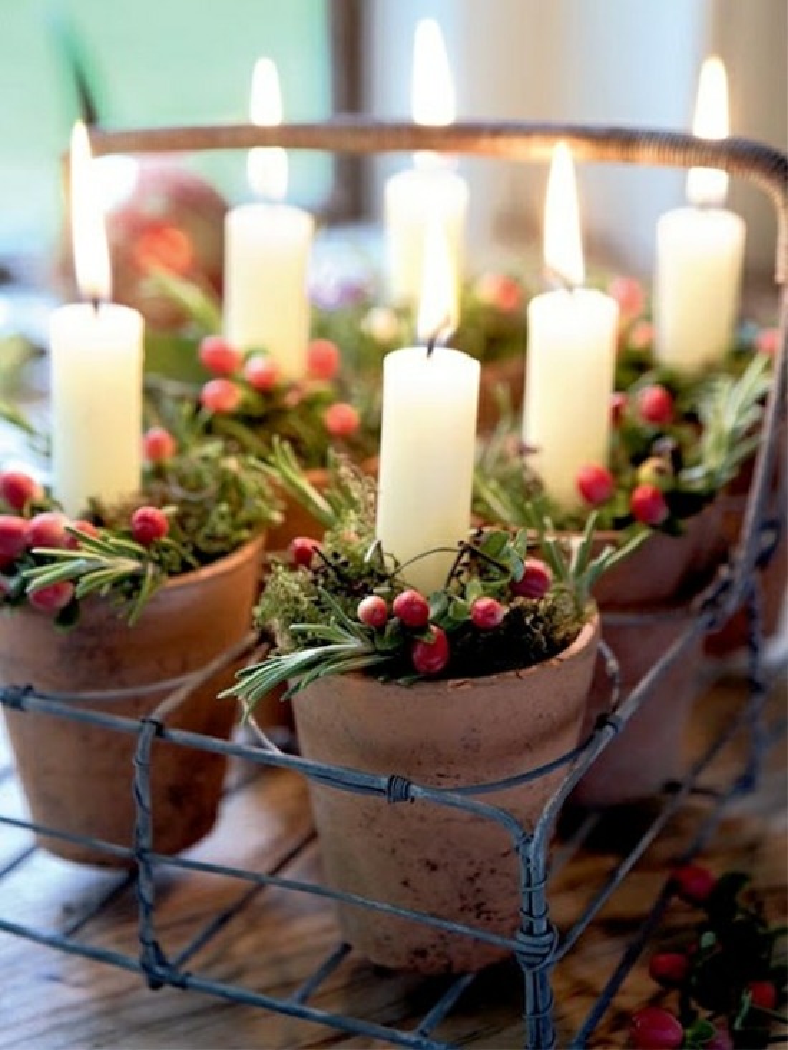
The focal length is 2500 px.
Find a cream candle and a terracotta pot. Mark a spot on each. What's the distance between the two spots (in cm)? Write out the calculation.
Cream candle: pixel (95, 364), depth ≈ 62.9 cm
Terracotta pot: pixel (423, 828), depth ≈ 58.0 cm
Offset across the image ≈ 13.8 cm
Depth offset = 62.9 - 58.0 = 4.9 cm
Straight-line distance = sqrt(offset across the image^2 + depth offset^2) = sqrt(13.8^2 + 4.9^2) = 14.6 cm
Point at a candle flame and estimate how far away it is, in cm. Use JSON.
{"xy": [88, 221], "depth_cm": 63.0}
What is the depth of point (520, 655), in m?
0.570
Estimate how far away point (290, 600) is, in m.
0.573
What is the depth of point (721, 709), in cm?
75.1
